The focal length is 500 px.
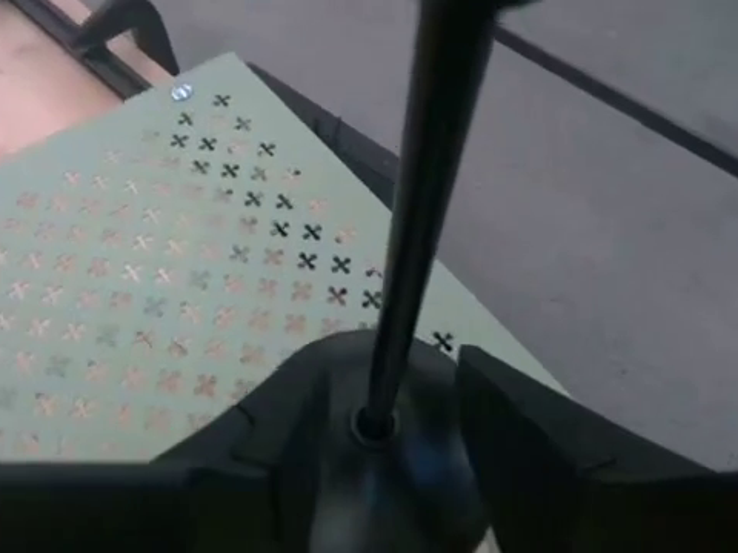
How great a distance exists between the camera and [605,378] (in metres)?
1.147

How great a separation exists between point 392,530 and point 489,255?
1.228 m

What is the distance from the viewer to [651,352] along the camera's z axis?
1177mm

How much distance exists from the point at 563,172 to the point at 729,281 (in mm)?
489

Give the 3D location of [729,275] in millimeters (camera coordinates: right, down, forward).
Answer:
(903, -2, 1284)

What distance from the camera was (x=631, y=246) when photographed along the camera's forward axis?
131.5cm

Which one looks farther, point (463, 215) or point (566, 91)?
point (566, 91)

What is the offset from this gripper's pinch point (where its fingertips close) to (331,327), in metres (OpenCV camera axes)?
(-0.018, -0.003, 0.044)

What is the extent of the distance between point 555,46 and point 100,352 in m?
1.833

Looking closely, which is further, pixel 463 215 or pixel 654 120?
pixel 654 120

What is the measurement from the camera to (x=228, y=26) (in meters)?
1.644

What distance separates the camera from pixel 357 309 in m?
0.157

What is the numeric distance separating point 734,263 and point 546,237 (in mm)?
473

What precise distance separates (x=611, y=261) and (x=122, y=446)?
4.422 feet

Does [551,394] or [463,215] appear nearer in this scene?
[551,394]

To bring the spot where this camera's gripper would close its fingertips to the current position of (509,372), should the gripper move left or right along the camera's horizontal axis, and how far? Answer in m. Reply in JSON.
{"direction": "right", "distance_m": 0.018}

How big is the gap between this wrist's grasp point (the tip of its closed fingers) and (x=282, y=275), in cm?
6.5

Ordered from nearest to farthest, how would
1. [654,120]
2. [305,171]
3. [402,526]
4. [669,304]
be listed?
1. [402,526]
2. [305,171]
3. [669,304]
4. [654,120]

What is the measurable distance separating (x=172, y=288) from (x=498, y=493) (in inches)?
4.59

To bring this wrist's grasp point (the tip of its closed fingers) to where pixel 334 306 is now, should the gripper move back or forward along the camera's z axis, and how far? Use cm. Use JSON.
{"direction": "forward", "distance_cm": 4.8}

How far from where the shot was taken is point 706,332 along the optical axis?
1207 millimetres

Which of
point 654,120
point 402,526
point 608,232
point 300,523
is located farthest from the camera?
point 654,120

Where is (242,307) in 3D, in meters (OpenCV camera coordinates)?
(-0.040, 0.010, 0.155)

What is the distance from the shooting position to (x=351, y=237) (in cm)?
16.9

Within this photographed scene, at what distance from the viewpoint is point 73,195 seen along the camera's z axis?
0.561 ft

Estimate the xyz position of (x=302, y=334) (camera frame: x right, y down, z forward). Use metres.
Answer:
(-0.021, 0.018, 0.152)

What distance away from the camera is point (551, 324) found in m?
1.206
